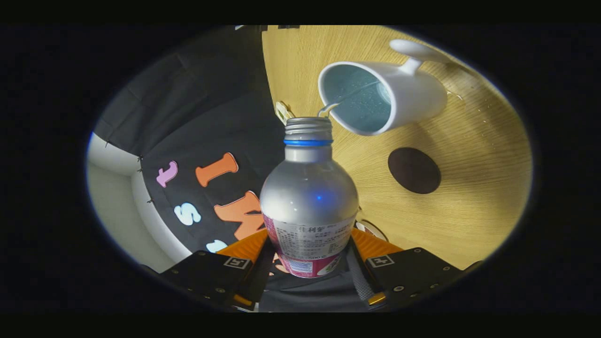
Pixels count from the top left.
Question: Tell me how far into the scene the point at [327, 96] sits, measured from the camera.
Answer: 96 mm

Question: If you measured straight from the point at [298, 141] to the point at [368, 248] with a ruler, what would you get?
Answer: 94 mm

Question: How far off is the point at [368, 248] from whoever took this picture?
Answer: 90 mm

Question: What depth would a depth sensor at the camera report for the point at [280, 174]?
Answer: 85 mm

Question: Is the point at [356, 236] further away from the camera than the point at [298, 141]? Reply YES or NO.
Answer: YES

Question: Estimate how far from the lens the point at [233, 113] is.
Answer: 608 mm

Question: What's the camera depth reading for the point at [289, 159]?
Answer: 87 mm

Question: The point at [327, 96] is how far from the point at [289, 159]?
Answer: 60 mm

